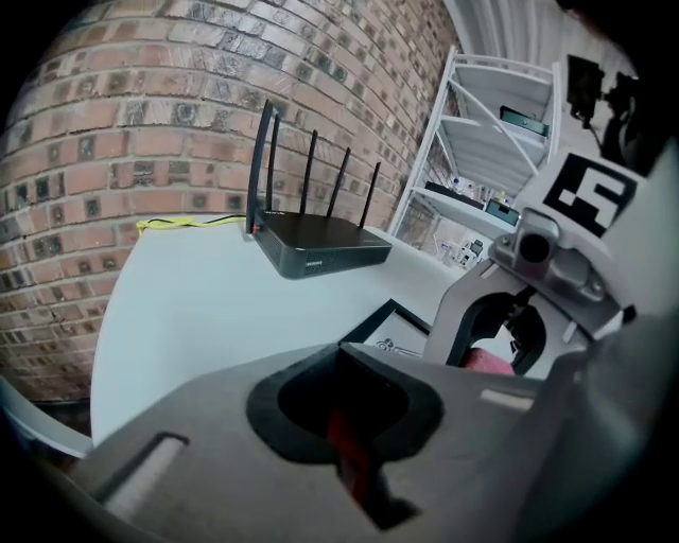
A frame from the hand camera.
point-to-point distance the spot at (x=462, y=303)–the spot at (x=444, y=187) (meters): 0.829
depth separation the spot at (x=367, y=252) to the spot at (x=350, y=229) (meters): 0.067
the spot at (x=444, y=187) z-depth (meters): 0.656
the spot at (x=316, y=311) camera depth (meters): 0.166
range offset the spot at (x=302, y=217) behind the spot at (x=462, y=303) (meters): 0.225
